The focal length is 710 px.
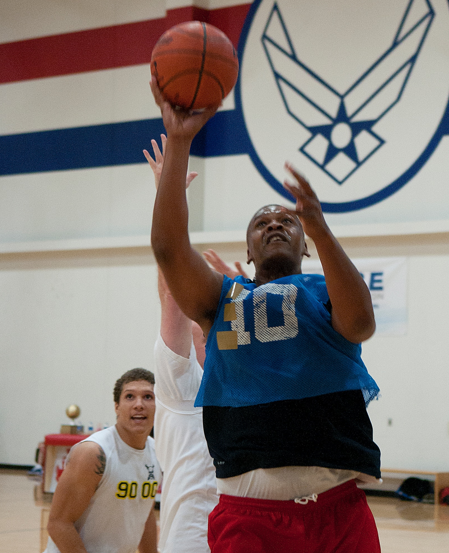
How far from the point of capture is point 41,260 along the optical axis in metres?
12.4

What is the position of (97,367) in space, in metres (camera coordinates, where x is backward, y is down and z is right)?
(-11.79, 1.51, -2.12)

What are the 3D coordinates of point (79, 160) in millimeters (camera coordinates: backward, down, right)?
(-12233, -1996, -2511)

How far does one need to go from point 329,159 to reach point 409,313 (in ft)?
8.31

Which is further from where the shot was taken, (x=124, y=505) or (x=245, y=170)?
(x=245, y=170)

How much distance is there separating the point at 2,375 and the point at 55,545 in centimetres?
942

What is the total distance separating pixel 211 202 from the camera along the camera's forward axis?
11328mm

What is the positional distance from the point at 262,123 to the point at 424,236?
10.0ft

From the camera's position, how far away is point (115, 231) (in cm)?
1190

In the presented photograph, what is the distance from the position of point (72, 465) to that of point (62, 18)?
35.2ft

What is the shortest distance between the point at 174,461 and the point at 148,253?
8729mm

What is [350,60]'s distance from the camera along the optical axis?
410 inches

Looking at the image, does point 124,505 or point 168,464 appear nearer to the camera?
point 168,464

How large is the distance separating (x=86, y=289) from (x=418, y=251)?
18.1 feet

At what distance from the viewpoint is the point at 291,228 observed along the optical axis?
2338 millimetres

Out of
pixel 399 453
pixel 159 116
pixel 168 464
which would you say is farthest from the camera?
pixel 159 116

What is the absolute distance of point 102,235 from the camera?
12.0 metres

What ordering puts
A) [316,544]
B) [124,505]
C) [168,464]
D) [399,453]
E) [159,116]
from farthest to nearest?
[159,116] > [399,453] > [124,505] > [168,464] > [316,544]

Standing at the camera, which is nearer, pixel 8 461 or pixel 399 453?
pixel 399 453

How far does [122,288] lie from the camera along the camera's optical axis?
1179cm

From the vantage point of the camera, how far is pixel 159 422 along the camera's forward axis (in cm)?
304

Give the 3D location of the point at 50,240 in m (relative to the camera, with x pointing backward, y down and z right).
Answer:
(-12.29, -0.63, -3.01)

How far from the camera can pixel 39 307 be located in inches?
488
